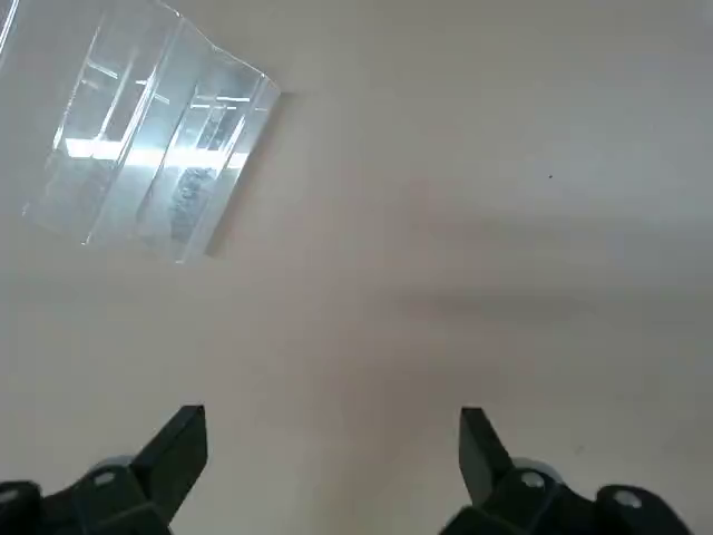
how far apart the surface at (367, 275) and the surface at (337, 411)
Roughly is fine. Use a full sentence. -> Going straight from the surface at (367, 275) to the surface at (337, 411) covers 20 cm.
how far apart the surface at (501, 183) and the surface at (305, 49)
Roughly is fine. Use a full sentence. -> Going straight from the surface at (501, 183) to the surface at (305, 49) covers 30 cm.
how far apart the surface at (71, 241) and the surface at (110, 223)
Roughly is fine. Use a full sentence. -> Going straight from the surface at (71, 241) to the surface at (110, 223) covers 6 cm.
